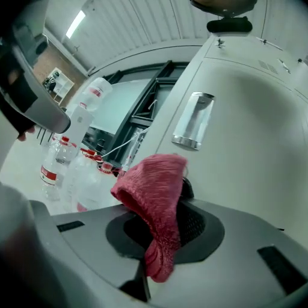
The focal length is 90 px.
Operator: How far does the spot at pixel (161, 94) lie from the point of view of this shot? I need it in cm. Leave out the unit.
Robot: 132.8
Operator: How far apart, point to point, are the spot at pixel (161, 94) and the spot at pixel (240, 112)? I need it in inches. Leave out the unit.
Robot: 60.1
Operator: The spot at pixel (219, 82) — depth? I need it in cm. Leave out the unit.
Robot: 12.2
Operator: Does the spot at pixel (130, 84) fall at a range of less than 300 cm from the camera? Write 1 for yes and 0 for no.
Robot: 1
